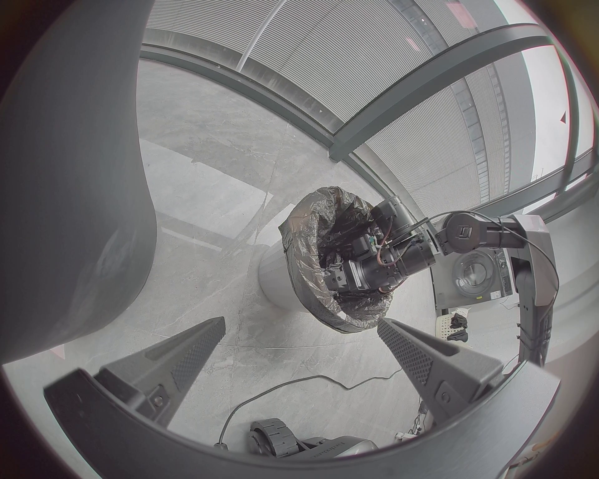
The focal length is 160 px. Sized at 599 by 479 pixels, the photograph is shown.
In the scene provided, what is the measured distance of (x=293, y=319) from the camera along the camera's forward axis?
1.351 ft

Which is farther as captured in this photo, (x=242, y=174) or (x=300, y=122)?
(x=300, y=122)

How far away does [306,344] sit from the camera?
0.41 meters

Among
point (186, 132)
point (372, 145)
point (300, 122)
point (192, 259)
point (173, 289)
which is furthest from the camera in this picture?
point (372, 145)

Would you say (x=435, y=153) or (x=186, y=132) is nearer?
(x=186, y=132)

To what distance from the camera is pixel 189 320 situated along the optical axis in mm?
271

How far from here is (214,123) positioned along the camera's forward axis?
0.44 m

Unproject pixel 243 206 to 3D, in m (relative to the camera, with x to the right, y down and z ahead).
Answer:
(-0.156, -0.093, 0.425)

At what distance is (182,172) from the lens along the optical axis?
1.124ft

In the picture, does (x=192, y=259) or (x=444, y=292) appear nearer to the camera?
(x=192, y=259)

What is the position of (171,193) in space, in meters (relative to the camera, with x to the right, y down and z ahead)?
(-0.309, -0.112, 0.315)

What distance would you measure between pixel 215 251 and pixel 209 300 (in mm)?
111

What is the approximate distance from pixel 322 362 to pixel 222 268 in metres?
0.40

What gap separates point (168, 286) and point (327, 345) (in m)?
0.46

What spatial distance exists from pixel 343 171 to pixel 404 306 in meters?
0.88

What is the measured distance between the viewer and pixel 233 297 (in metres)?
0.34

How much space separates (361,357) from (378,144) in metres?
1.13

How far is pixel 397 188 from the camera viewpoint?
3.839 ft

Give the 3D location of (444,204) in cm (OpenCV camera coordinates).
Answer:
(136.0, -33.5, 118.7)

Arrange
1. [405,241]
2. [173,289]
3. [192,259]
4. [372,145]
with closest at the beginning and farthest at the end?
[405,241]
[173,289]
[192,259]
[372,145]

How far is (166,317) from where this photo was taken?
24.5 centimetres

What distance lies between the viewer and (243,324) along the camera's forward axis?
1.096 feet

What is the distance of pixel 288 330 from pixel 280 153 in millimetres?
604
